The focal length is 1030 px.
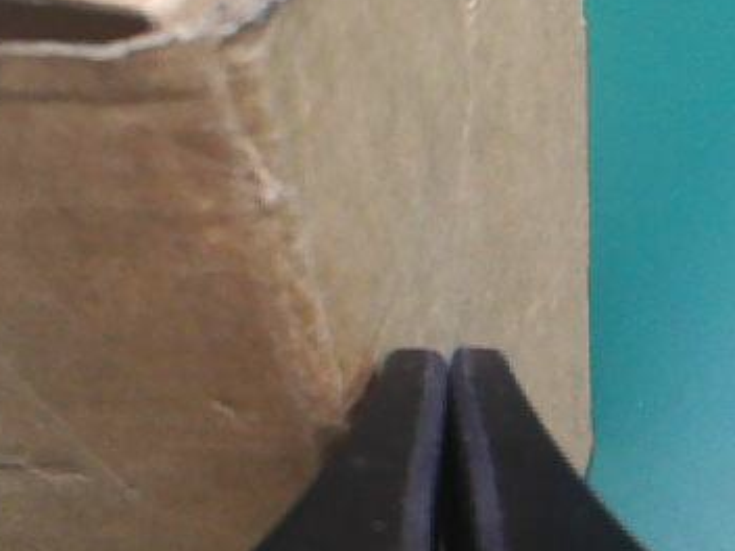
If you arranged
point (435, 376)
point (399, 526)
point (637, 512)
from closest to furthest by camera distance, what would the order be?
1. point (399, 526)
2. point (435, 376)
3. point (637, 512)

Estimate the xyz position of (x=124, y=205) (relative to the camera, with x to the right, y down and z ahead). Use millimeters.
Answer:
(-21, -6, 89)

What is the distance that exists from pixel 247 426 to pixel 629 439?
18.2 cm

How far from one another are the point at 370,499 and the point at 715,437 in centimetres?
19.4

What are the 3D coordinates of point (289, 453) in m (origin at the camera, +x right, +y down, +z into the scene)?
(-0.008, 0.018, 0.106)

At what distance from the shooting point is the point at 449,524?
0.344 feet

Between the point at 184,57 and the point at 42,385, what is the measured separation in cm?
4.3

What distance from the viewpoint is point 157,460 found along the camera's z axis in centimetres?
11.1

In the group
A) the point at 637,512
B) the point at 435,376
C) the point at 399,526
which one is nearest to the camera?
the point at 399,526

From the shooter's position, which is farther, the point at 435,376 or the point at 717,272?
the point at 717,272

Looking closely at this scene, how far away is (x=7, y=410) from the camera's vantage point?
0.110 m

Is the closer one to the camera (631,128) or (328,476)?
(328,476)

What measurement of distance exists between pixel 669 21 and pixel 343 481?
278 mm

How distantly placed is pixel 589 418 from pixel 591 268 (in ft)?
0.157

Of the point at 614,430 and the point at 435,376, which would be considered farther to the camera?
the point at 614,430

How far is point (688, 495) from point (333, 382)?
0.178 metres

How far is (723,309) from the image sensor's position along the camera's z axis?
27.7 centimetres

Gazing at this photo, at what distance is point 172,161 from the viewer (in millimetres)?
85

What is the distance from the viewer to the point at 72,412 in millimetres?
108

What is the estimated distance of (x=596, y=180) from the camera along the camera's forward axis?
1.007 feet

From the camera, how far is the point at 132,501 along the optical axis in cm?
11.6

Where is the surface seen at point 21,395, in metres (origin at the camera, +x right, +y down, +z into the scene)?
(-0.034, 0.012, 0.108)

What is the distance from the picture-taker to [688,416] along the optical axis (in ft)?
0.870
